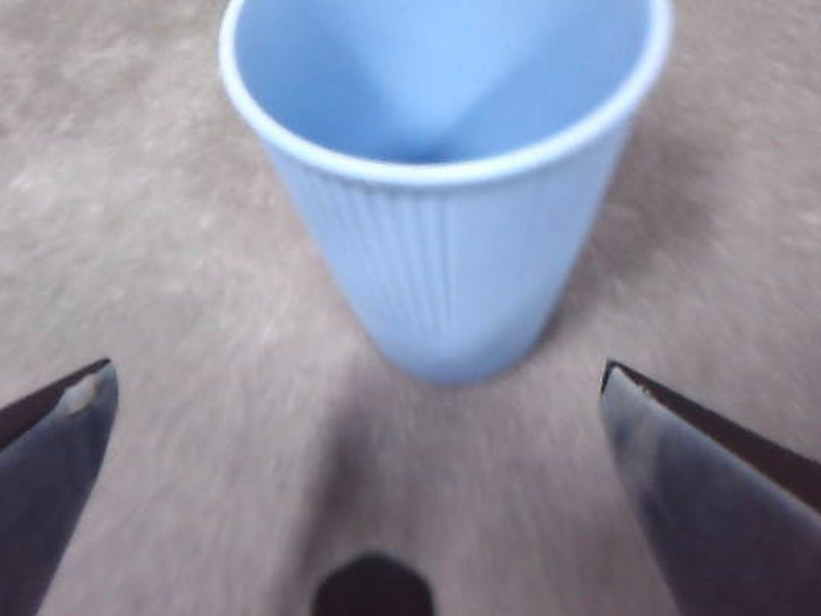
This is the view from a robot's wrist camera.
Pointing the TCP at the cup means moving it in the image up.
The lateral shift required before the jaws line up with the cup is 0.021 meters to the right.
